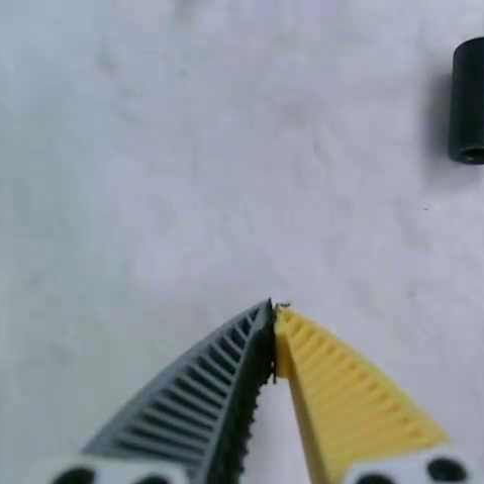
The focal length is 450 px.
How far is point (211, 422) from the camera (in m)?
0.084
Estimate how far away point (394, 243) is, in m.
0.143
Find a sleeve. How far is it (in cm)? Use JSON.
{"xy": [481, 99], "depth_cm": 13.2}
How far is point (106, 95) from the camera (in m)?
0.154
